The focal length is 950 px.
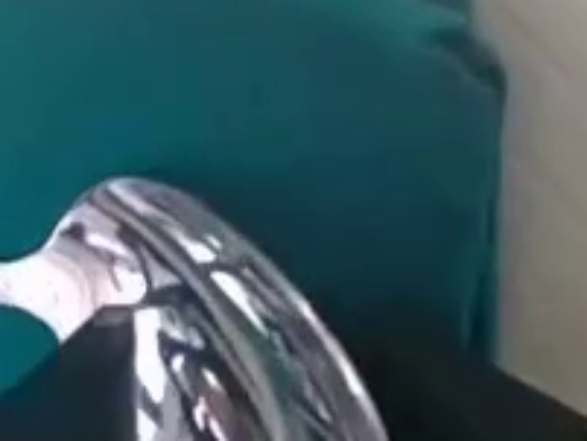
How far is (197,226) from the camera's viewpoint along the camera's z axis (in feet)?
0.340

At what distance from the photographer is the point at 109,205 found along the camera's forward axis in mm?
109

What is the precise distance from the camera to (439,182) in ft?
0.329

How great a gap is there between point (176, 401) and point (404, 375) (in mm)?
26

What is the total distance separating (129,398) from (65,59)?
1.69 inches

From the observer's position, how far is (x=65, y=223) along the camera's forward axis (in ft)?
0.379

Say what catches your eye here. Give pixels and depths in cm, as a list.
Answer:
- spoon (226, 401): 9.9 cm

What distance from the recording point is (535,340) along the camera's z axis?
11.0cm

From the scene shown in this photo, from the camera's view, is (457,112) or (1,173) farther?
(1,173)

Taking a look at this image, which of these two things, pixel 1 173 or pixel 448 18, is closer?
pixel 448 18

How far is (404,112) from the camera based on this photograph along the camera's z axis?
99 millimetres

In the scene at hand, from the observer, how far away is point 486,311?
4.18 inches

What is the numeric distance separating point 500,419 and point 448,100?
33 mm

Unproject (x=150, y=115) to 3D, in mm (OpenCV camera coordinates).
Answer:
(-17, -12, 108)

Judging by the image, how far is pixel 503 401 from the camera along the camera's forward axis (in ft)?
0.271

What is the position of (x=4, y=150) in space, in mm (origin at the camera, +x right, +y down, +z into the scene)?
(-37, -9, 118)
